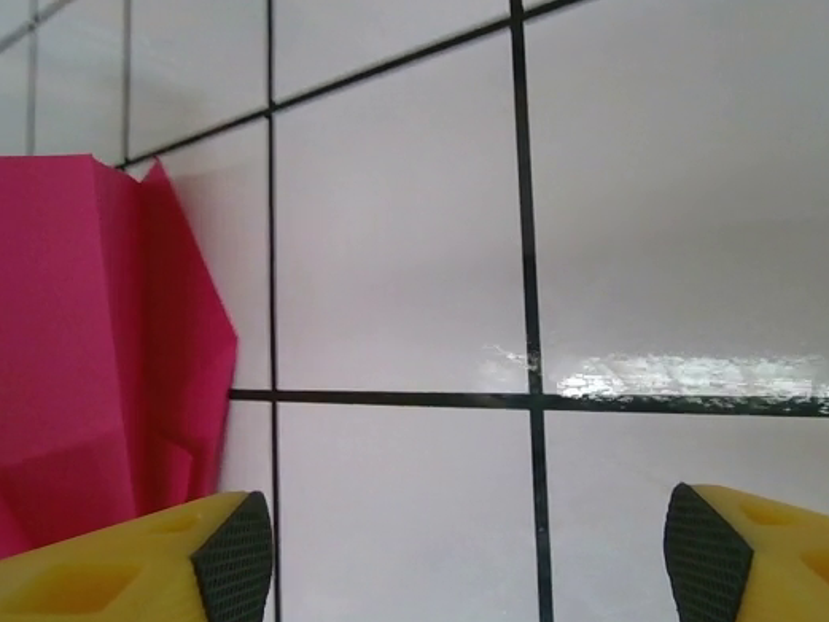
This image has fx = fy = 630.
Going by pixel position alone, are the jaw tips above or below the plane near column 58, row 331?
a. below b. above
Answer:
a
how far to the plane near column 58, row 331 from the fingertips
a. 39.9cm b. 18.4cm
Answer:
b
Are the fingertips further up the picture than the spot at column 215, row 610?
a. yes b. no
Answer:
a
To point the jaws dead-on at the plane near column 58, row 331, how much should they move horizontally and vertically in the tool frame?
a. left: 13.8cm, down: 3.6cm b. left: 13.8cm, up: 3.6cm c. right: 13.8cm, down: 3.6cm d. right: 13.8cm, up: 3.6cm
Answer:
a
